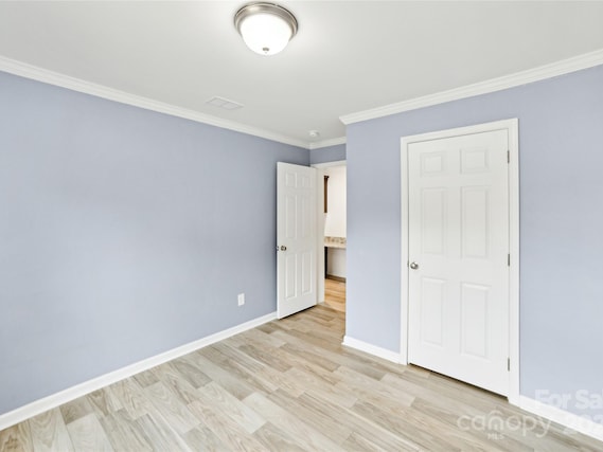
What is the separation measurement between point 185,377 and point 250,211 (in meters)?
1.81

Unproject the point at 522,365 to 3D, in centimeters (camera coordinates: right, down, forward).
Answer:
(160, 101, 206)

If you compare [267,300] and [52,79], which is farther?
[267,300]

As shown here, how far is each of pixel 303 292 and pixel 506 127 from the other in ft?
9.67

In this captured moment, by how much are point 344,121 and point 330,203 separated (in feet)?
11.3

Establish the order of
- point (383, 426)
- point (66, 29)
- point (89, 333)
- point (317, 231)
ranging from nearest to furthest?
point (66, 29)
point (383, 426)
point (89, 333)
point (317, 231)

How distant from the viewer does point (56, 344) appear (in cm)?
213

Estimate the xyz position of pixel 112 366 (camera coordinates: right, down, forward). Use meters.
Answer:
(-1.55, 1.16, 2.41)

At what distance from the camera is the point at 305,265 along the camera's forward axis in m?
4.05

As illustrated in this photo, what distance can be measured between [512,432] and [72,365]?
311 centimetres

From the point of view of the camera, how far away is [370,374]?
251 cm

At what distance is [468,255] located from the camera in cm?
229

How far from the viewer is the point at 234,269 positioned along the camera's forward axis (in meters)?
3.32

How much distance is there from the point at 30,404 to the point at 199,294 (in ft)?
4.53

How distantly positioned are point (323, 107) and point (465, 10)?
57.0 inches

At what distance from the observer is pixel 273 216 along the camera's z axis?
3744 mm

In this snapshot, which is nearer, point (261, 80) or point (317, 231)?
point (261, 80)

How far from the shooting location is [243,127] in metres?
3.30

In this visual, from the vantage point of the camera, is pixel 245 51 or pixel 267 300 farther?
pixel 267 300

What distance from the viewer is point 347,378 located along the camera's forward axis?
2.45 meters

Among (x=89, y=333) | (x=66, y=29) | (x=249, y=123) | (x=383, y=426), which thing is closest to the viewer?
(x=66, y=29)

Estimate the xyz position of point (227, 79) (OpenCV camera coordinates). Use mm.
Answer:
(-559, -1106, 2196)

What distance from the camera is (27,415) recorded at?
6.53ft
